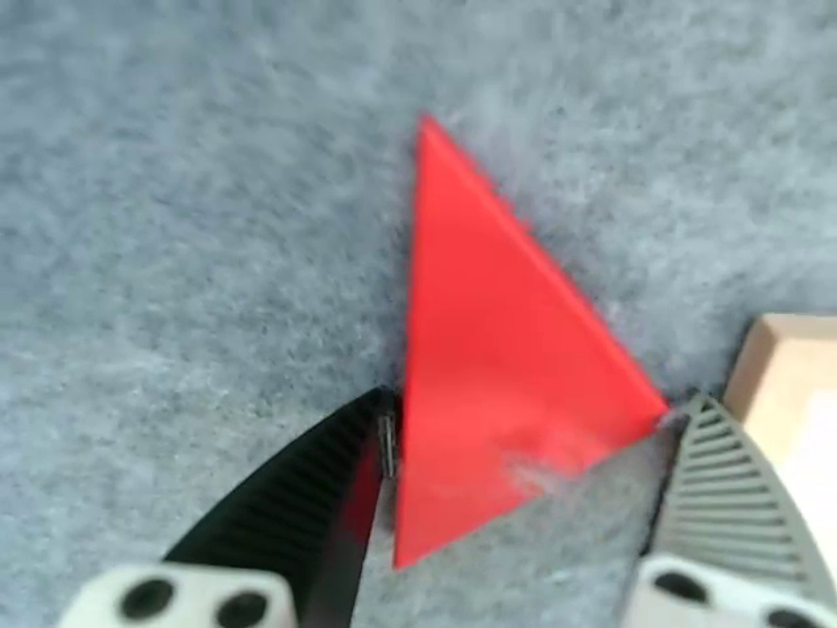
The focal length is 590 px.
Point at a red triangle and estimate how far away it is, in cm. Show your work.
Position in the image: (497, 352)
Edges: (408, 342), (627, 354)
Apparent size = √((627 - 408)² + (354 - 342)²) = 219 px
Actual size ≈ 4.5 cm
Depth = focal length × actual size / apparent size = 590 × 4.5 / 219 = 12.1 cm
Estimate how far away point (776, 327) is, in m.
0.113
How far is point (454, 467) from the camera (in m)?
0.130
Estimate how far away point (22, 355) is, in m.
0.134
